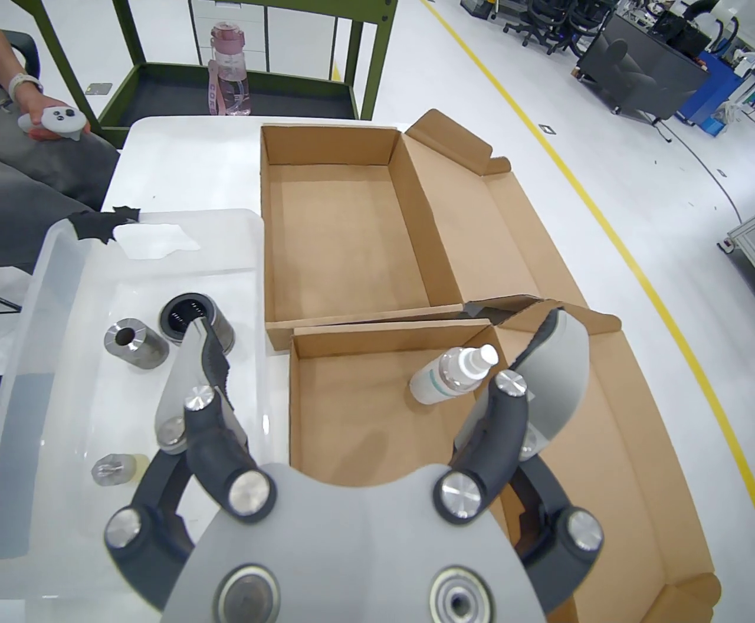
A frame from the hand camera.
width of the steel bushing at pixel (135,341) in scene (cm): 3.8
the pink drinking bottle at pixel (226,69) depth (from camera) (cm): 68.9
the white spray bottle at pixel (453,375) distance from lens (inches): 9.1
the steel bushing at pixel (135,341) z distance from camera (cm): 25.6
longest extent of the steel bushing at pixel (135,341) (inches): 2.3
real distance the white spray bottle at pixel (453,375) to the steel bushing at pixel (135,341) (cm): 29.0
